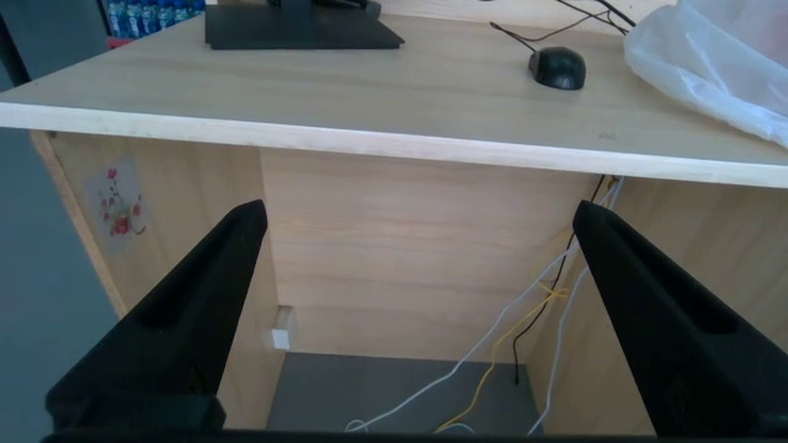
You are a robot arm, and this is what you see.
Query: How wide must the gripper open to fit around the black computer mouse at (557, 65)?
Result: I'd say 5.3 cm.
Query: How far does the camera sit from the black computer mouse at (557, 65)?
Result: It's about 39.3 cm away.
